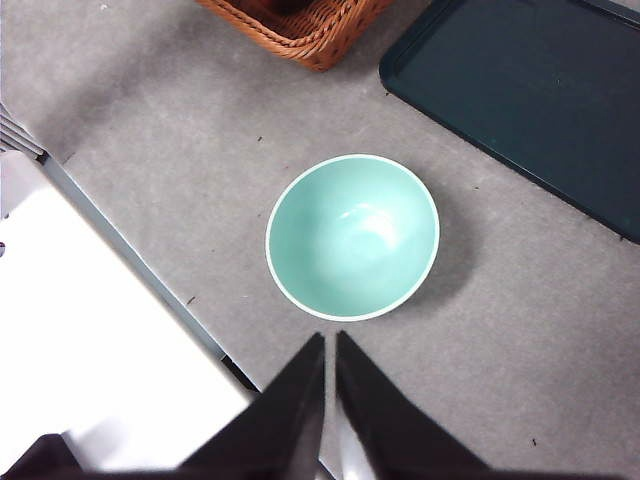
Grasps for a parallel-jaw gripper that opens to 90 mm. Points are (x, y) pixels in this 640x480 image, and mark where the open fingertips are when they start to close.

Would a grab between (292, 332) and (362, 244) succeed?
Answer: Yes

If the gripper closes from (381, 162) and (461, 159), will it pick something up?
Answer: No

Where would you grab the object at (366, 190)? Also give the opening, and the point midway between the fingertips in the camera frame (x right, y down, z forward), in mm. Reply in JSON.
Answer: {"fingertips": [[274, 198], [369, 247]], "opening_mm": 90, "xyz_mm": [-6, -13, 345]}

